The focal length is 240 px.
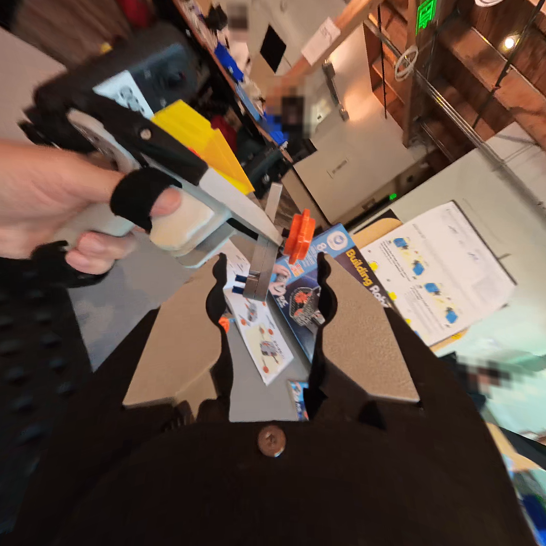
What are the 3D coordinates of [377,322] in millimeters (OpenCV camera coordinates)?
(37, 17, 84)

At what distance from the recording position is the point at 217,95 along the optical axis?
2.673m

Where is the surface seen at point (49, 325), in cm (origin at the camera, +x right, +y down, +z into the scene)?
(-19.0, 4.4, 20.6)

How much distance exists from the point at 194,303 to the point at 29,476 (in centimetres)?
18.3

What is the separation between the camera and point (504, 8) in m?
2.703

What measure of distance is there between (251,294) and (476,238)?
750 millimetres

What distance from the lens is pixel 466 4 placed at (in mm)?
3125

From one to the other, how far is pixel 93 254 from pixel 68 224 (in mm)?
26

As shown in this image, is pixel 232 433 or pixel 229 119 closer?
pixel 232 433

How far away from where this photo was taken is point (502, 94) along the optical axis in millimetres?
3132

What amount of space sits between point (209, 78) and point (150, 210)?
11.468 ft

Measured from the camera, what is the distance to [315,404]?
43.7cm

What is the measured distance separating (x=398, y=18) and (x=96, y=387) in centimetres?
652.6

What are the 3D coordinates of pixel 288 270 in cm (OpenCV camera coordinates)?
(3.6, -0.6, 54.8)

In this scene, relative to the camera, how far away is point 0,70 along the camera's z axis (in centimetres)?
33.5

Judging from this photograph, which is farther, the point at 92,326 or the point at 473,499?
the point at 92,326

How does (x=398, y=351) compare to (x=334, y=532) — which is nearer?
(x=334, y=532)

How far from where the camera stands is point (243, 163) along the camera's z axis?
2.839 metres

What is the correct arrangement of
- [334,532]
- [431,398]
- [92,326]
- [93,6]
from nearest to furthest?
[334,532] → [431,398] → [92,326] → [93,6]

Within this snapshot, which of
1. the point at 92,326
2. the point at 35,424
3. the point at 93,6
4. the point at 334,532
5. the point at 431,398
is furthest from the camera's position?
the point at 93,6

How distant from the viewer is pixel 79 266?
150mm

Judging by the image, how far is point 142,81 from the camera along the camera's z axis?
0.175 metres

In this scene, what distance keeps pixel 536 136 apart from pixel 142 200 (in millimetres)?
4782
